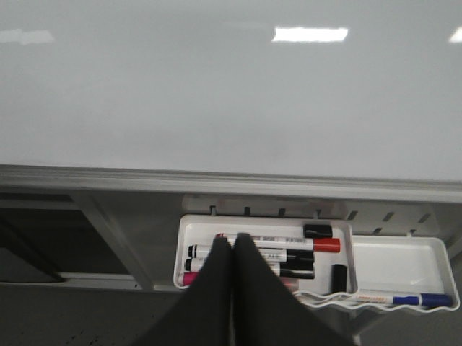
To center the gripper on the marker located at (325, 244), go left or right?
right
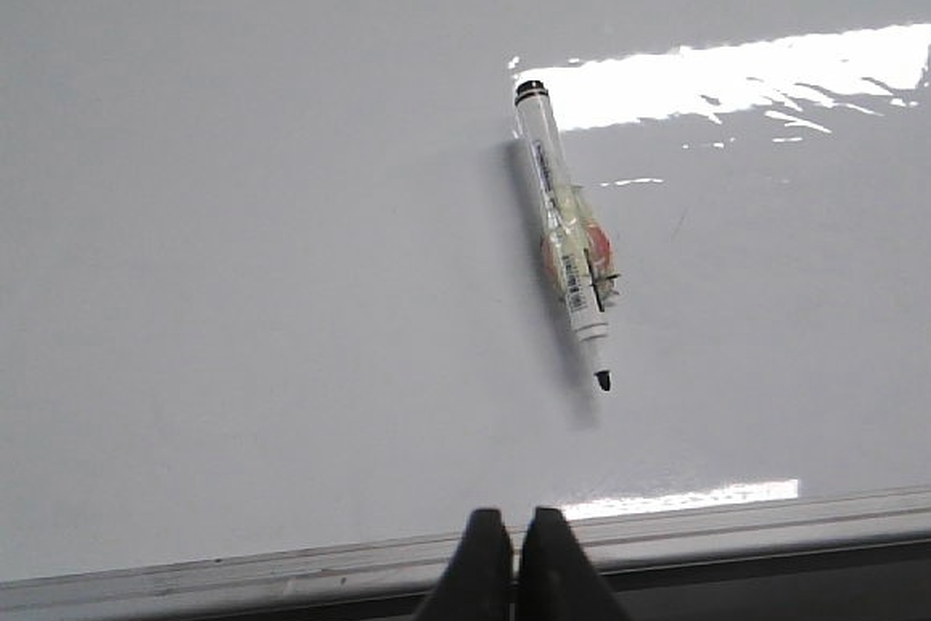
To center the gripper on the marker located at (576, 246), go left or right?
right
